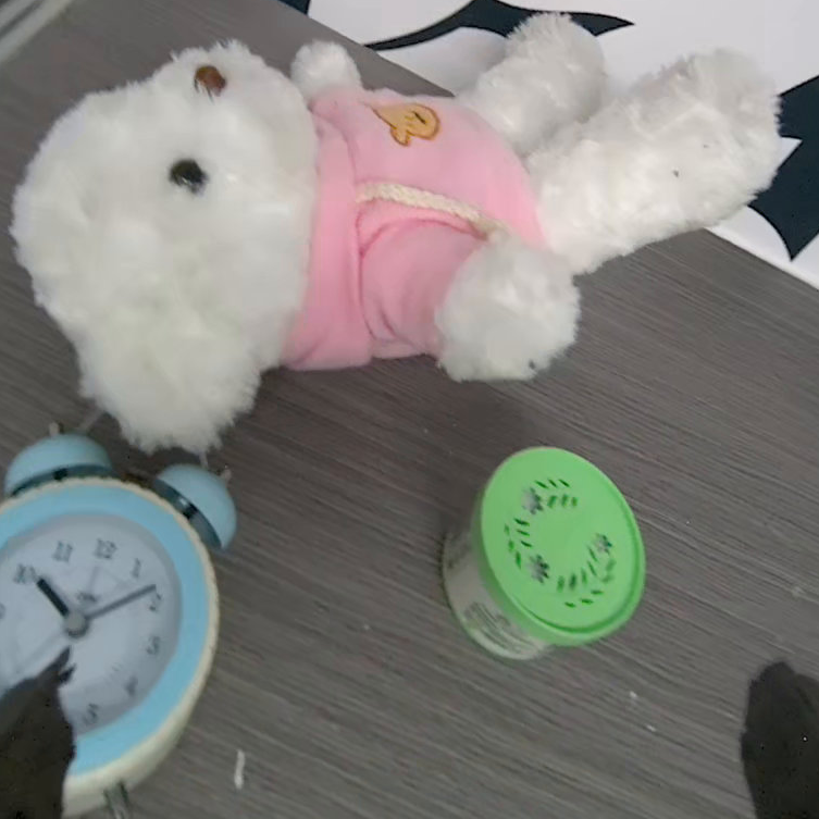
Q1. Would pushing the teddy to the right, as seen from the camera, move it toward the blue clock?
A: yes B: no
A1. B

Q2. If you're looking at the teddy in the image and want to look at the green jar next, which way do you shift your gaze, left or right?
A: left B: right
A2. B

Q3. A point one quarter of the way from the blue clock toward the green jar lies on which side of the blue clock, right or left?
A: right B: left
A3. A

